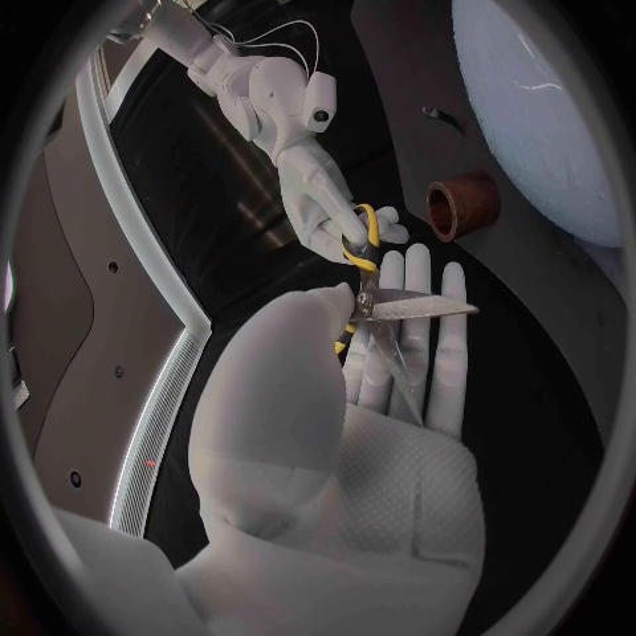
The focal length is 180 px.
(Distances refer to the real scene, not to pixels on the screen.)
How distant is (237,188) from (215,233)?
31.9cm

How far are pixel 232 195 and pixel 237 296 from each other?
0.636m

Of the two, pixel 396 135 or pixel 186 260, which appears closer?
pixel 396 135

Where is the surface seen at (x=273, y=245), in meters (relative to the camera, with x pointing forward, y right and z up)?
(1.164, -0.311, 0.399)

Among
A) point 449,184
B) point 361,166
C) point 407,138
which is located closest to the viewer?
point 449,184

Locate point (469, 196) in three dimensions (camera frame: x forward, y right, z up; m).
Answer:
(0.188, 0.223, 0.145)

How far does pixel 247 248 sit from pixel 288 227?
32.2 cm

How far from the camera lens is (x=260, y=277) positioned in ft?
4.196

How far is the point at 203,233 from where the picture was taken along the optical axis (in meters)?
1.087

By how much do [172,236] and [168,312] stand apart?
473 mm

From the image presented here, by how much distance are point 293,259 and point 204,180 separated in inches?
29.55

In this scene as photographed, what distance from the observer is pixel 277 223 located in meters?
1.088

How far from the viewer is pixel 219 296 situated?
137.1cm

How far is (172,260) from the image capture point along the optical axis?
1.164 meters

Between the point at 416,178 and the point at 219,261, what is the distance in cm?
130.4

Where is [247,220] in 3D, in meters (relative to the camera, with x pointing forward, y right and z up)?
(1.066, -0.476, 0.520)

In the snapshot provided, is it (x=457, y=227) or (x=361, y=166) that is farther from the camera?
(x=361, y=166)

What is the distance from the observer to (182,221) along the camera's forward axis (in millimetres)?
1021

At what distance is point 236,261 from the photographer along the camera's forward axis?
121.3 centimetres

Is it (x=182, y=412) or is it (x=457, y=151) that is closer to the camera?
(x=457, y=151)

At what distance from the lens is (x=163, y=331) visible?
102.4 cm

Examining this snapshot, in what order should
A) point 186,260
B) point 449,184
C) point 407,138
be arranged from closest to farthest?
point 449,184 → point 407,138 → point 186,260

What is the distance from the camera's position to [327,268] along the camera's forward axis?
1.088 metres
